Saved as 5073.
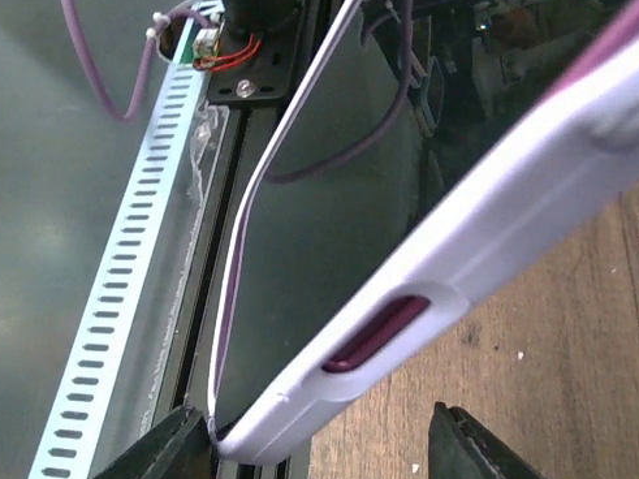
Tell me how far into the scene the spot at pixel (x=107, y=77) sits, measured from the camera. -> 18.3 inches
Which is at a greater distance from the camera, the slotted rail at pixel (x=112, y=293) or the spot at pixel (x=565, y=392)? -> the slotted rail at pixel (x=112, y=293)
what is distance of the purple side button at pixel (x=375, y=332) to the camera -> 2.4 inches
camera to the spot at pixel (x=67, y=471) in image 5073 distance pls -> 11.4 inches
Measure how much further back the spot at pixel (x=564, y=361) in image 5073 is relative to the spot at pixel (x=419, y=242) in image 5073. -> 8.9 inches
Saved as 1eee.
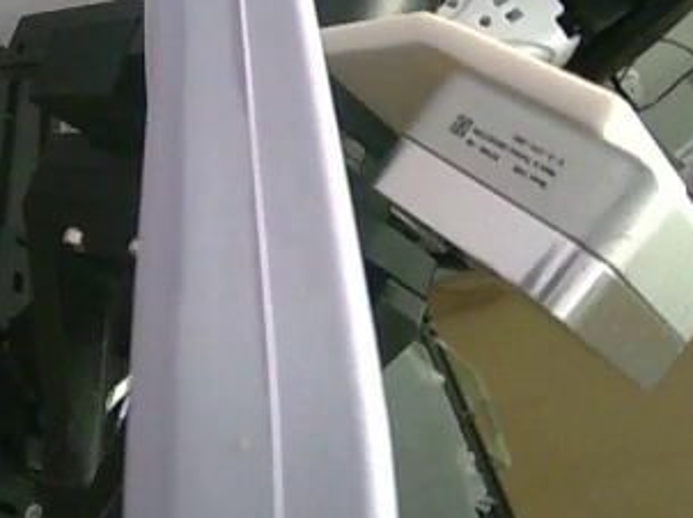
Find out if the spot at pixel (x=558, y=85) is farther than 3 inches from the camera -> yes
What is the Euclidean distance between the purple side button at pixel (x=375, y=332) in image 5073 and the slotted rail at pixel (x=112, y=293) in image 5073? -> 12.7 inches
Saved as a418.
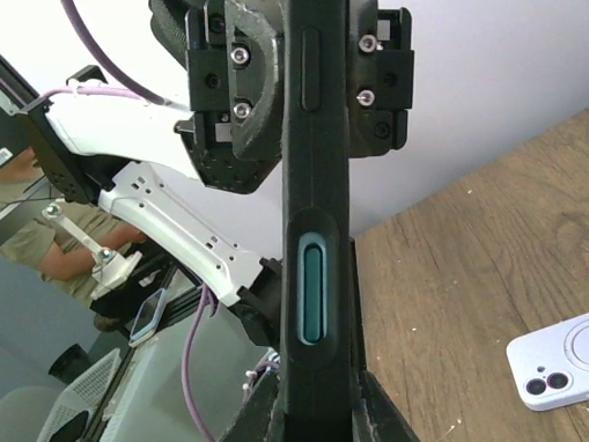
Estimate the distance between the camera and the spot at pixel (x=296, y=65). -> 3.3 inches
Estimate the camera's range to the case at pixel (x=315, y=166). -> 3.2 inches
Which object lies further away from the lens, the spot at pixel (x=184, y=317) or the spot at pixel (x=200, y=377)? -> the spot at pixel (x=184, y=317)
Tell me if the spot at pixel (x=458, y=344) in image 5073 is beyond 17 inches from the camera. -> no
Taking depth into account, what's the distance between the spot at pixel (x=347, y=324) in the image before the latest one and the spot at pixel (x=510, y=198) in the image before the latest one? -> 2.6 inches
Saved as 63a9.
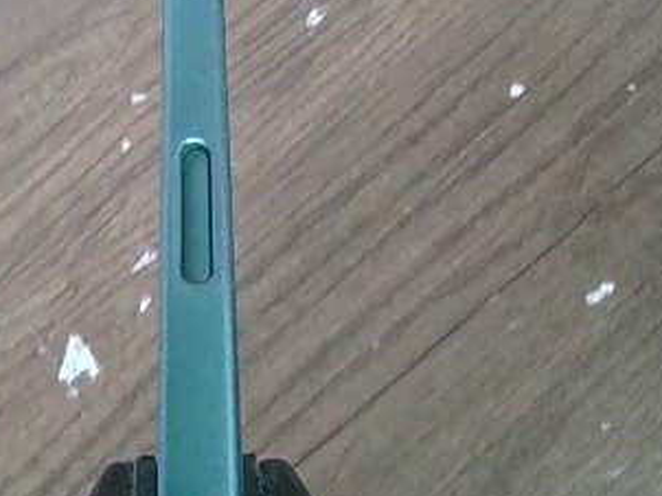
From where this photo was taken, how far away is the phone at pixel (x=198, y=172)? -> 3.6 inches
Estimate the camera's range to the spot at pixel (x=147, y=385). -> 11.0 inches
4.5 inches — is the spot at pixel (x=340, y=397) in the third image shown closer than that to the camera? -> yes
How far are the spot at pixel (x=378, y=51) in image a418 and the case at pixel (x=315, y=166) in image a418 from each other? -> 5.9 inches
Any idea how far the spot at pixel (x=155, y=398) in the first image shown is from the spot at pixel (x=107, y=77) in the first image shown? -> 12.2 inches
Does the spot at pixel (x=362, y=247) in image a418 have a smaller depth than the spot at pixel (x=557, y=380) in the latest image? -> no
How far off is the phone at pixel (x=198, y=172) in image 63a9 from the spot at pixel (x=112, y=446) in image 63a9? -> 8.0 inches
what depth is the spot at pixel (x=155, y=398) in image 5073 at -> 12.0 inches
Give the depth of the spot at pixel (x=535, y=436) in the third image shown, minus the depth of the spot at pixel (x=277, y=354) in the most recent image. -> 3.0 inches
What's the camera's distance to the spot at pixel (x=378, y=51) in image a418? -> 8.2 inches
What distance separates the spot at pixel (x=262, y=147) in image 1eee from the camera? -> 3.3 inches
